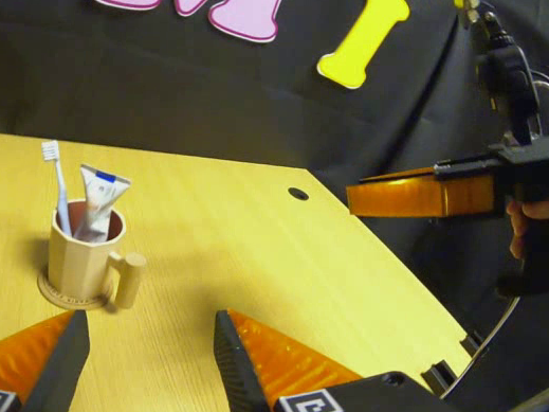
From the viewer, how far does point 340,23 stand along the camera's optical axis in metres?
0.62

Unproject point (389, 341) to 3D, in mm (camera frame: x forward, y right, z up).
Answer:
(496, 206, -248)

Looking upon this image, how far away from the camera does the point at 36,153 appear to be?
48.7 cm

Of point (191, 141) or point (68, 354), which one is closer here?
point (68, 354)

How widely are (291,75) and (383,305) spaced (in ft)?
1.76

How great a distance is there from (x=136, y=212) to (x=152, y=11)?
0.37 metres

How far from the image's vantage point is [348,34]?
64.4cm

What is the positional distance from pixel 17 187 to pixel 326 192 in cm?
71.0

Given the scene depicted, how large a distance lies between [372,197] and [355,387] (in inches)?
8.86

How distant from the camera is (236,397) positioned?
103 millimetres

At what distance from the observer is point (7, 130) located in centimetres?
47.1

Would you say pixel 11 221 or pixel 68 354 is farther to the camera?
pixel 11 221

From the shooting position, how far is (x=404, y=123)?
94.5 cm

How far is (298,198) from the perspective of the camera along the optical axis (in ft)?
2.57

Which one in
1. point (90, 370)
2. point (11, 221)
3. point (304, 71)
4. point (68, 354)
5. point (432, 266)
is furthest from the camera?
point (432, 266)

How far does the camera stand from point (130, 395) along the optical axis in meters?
0.26

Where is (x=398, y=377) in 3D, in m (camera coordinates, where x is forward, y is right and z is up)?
(0.093, 0.046, -0.063)

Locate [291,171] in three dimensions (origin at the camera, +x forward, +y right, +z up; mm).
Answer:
(902, 47, 103)

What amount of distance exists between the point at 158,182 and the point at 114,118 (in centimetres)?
16.6

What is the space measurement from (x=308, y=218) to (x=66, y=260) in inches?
20.54

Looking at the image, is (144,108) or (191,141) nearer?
(144,108)

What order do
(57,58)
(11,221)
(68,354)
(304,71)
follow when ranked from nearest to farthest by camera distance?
(68,354), (11,221), (57,58), (304,71)

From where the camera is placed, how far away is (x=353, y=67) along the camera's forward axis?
2.357ft
